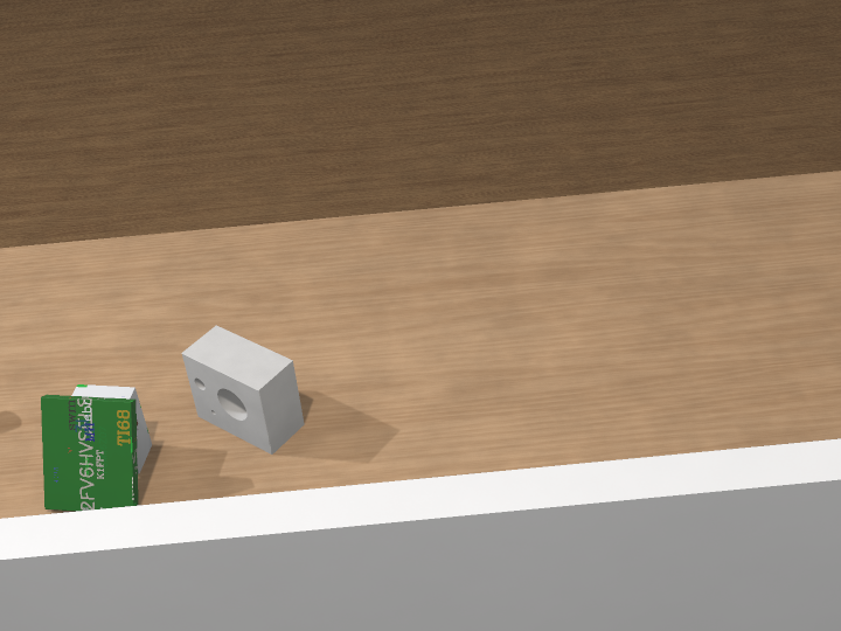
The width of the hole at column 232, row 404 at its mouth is 4cm.
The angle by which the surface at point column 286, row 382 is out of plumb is 0°.
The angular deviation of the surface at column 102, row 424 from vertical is 31°.
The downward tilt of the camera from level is 39°.
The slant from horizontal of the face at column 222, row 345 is 0°.
